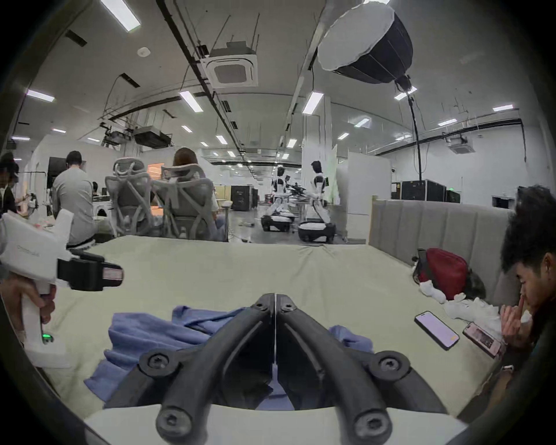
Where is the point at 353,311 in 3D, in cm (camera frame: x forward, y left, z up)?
(40.5, -21.9, -25.9)

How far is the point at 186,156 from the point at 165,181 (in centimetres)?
22.8

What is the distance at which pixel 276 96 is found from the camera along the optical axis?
16.919 feet

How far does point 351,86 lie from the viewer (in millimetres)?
4048

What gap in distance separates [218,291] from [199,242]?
637 millimetres

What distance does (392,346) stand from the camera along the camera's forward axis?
247 mm

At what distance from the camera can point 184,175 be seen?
3.141 ft

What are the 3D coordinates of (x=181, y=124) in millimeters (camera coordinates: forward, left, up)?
(5741, 4355, 4411)

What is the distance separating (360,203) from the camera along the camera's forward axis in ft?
9.69

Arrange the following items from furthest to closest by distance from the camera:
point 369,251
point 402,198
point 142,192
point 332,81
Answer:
point 332,81 > point 402,198 > point 142,192 > point 369,251

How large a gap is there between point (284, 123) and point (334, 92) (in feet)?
8.61

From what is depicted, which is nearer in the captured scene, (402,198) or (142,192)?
(142,192)

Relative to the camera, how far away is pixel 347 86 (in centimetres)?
408.8

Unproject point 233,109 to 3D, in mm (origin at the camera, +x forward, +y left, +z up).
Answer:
(5825, 1925, 4872)

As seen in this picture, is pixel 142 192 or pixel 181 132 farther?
pixel 181 132

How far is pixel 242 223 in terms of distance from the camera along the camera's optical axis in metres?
4.74

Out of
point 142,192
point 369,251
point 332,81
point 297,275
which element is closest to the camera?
point 297,275

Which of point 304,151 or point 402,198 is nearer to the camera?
point 402,198

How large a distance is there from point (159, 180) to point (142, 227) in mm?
622

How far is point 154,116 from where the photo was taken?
4753 mm

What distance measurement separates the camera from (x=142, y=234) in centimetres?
121.8

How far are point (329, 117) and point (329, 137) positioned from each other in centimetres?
86.7

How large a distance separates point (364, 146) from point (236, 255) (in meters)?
7.91
